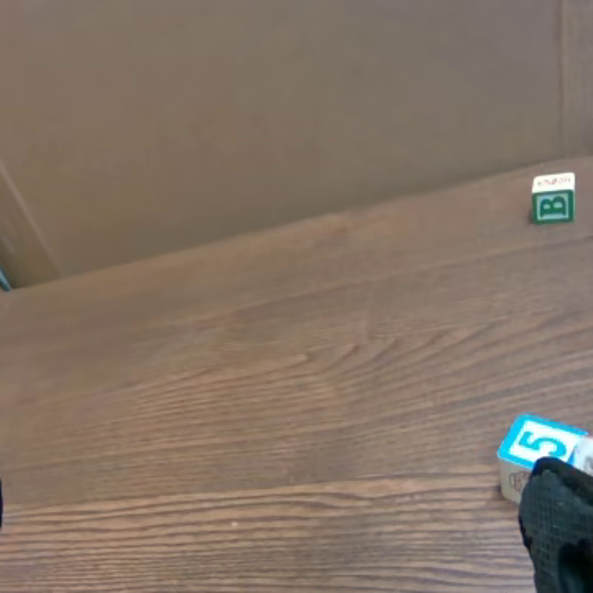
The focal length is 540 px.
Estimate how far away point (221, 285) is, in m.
0.551
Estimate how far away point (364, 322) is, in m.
0.416
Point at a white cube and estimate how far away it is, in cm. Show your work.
Location: (539, 437)
Endpoints: (510, 500), (552, 422)
Apparent span = sqrt((552 - 510)**2 + (500 - 422)**2) = 89 px
Actual span ~ 4.2 cm
Depth = focal length * actual span / apparent span = 540 * 4.2 / 89 = 25.5 cm
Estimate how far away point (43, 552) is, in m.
0.324
